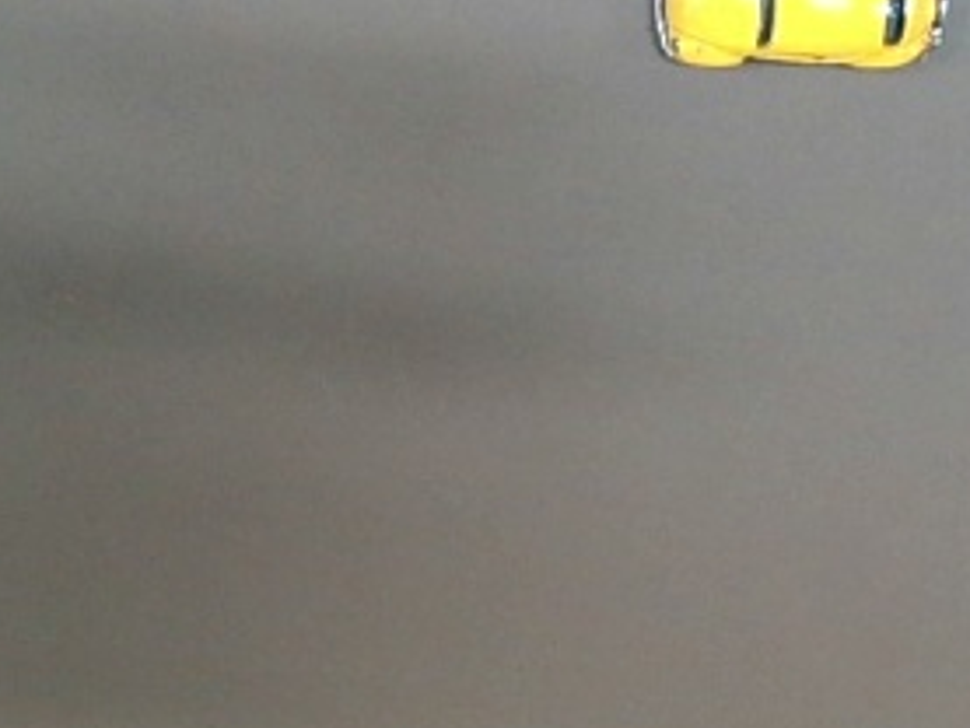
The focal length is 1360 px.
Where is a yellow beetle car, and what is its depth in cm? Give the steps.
Position in the image: (737, 1)
Edges: (655, 2), (943, 8)
Size in the image = √((943 - 655)² + (8 - 2)²) = 288 px
Actual size ≈ 11.0 cm
Depth = focal length · actual size / size in the image = 1360 · 11.0 / 288 = 51.9 cm
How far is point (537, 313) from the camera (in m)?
0.57
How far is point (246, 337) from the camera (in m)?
0.58
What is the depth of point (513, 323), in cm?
57.5
